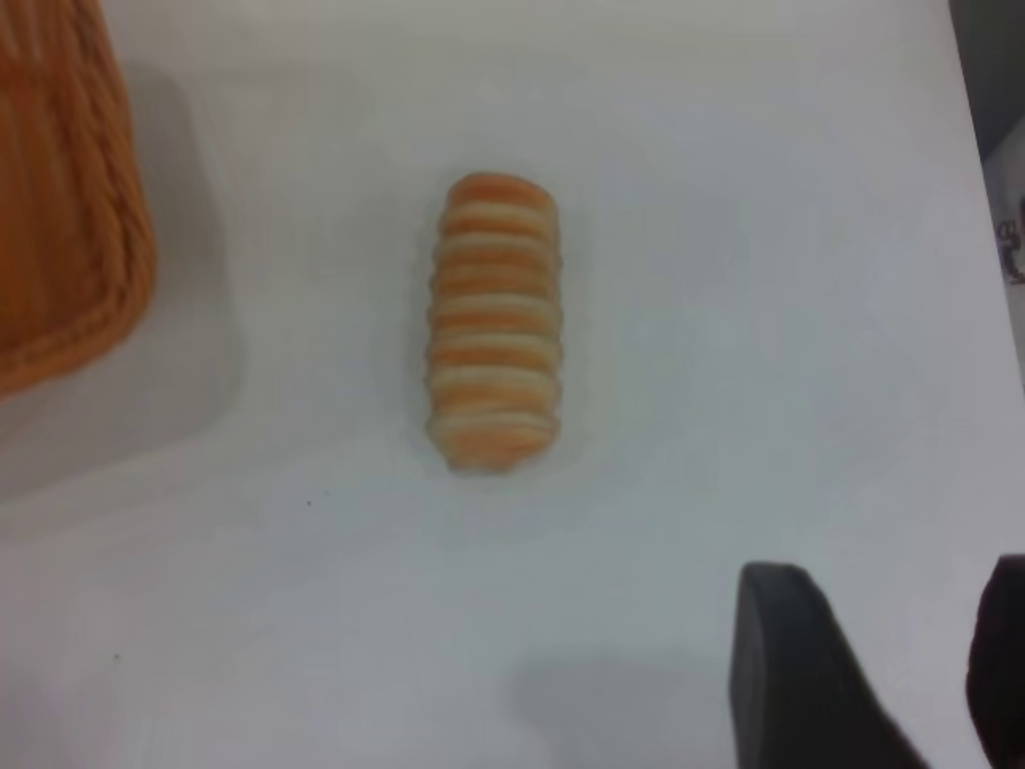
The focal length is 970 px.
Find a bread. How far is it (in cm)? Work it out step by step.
Location: (494, 321)
Endpoints: (428, 322), (562, 322)
Apparent span = 562 - 428 = 134 px
True span ≈ 6.3 cm
Distance = focal length × true span / apparent span = 970 × 6.3 / 134 = 45.6 cm
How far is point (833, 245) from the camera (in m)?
0.51
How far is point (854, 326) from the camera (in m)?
0.50
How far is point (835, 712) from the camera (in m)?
0.09
